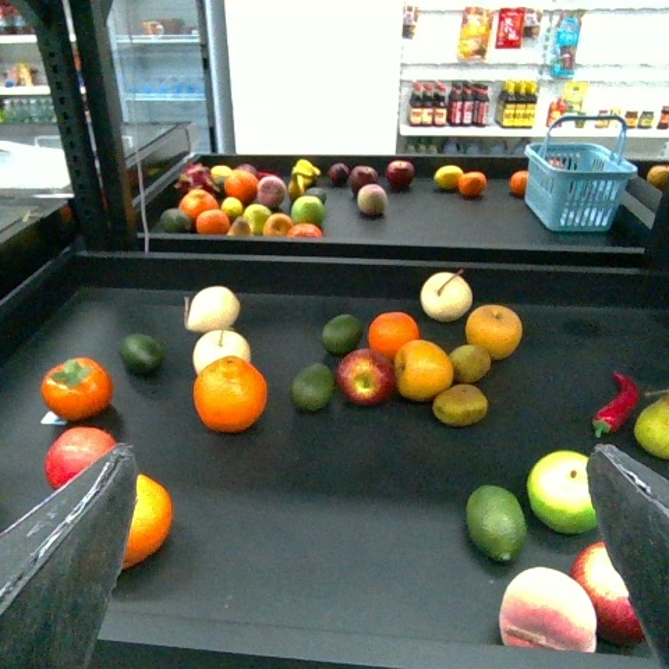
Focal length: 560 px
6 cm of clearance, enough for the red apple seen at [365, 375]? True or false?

False.

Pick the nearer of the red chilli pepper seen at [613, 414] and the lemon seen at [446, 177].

red chilli pepper

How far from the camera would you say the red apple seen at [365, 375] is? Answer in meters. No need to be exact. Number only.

0.77

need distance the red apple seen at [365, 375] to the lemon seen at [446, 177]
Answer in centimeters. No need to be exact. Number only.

125

